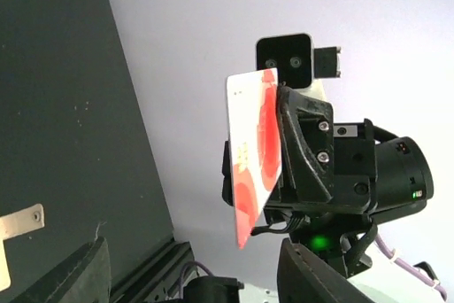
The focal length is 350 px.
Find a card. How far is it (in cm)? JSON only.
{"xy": [255, 145], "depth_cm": 13.1}
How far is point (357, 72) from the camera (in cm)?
72.2
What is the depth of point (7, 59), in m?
0.40
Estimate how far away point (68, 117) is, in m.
0.49
